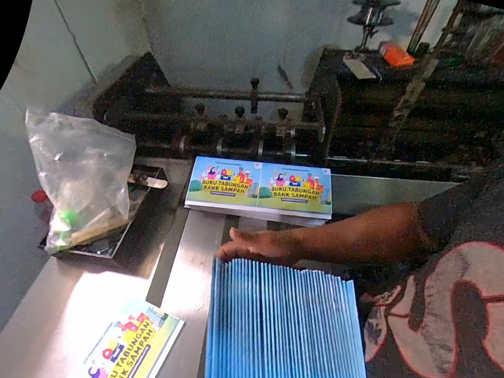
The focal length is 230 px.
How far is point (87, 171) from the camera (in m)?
0.38
